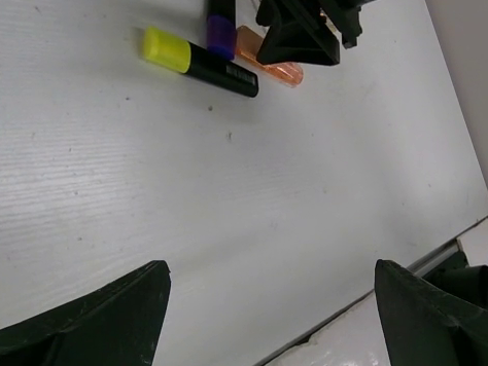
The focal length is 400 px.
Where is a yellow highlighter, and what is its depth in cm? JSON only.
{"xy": [166, 49], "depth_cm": 29.8}
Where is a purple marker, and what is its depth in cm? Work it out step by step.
Location: (221, 19)
Endpoints: (208, 16), (235, 16)
Size in the image = 235 - 208 = 27 px
Real size: about 2.4 cm
Depth = focal length * real size / size in the image = 400 * 2.4 / 27 = 35.6 cm
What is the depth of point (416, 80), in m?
0.626
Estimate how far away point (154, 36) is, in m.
0.294
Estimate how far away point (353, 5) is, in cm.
29.0
